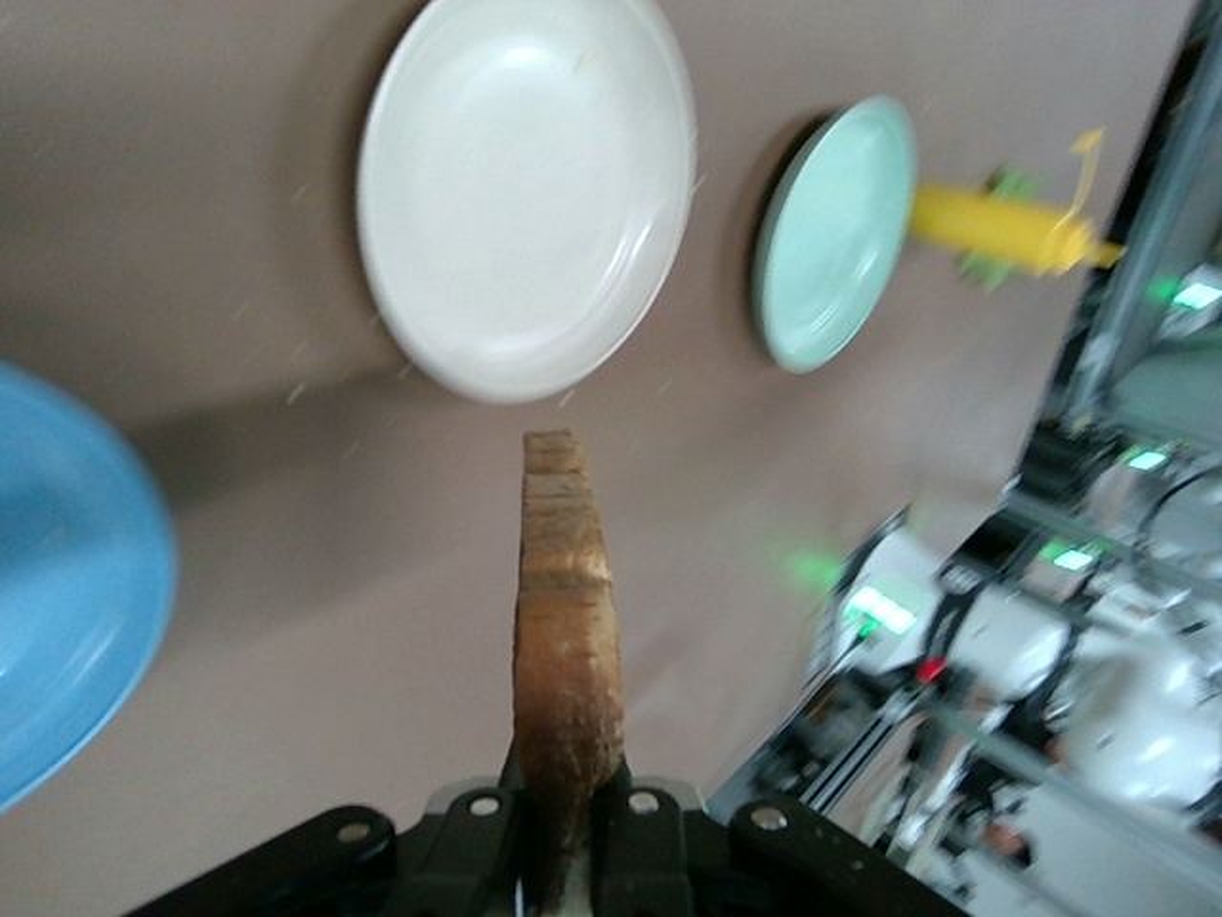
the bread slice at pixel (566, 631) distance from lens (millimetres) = 123
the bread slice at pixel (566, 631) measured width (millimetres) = 17
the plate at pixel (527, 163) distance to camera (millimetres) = 358
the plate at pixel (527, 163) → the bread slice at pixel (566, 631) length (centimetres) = 29.5
